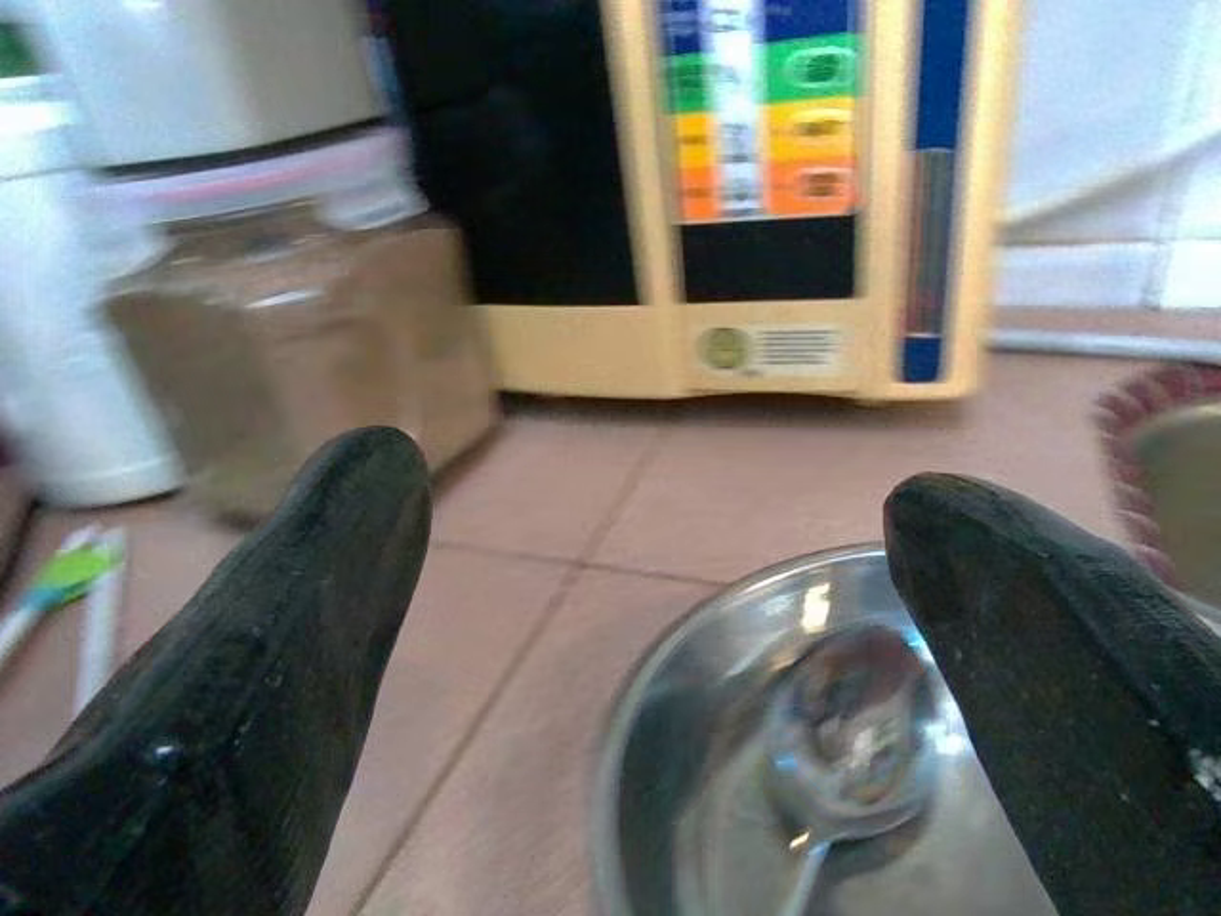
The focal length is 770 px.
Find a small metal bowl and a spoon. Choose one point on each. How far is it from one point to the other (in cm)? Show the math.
Small metal bowl: at (689, 838), depth ≈ 16.8 cm
Spoon: at (849, 714), depth ≈ 19.3 cm
Offset in the image plane ≈ 4.7 cm
Depth offset = 19.3 - 16.8 = 2.5 cm
Straight-line distance = sqrt(offset in the image plane^2 + depth offset^2) = sqrt(4.7^2 + 2.5^2) = 5.3 cm
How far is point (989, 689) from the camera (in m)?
0.082
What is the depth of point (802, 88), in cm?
26.7
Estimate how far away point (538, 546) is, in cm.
29.9
